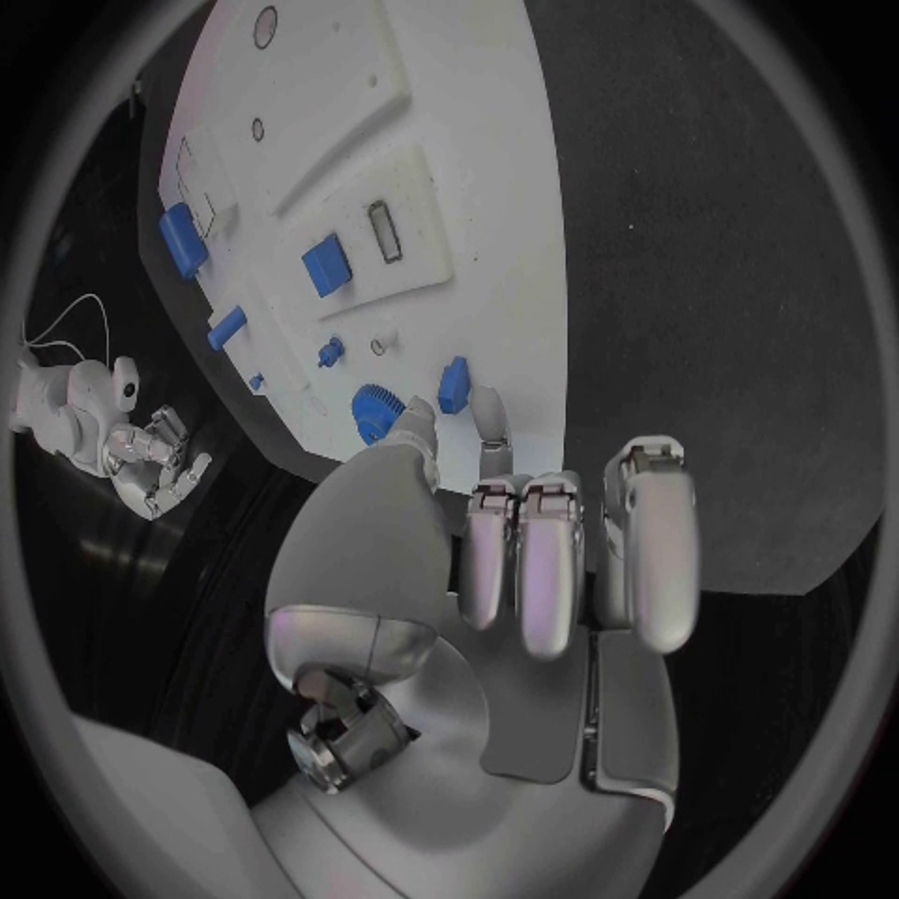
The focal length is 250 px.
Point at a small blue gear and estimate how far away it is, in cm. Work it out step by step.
Pixel: (375, 411)
Endpoints: (360, 429), (388, 390)
Span in the image = sqrt((388 - 360)^2 + (429 - 390)^2) = 48 px
Actual span: about 3.7 cm
Depth = focal length * actual span / span in the image = 250 * 3.7 / 48 = 19.3 cm
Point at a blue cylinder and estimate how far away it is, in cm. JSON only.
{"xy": [235, 319], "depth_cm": 16.6}
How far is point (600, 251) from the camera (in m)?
0.080
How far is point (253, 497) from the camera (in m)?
1.141
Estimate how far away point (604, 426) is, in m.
0.134
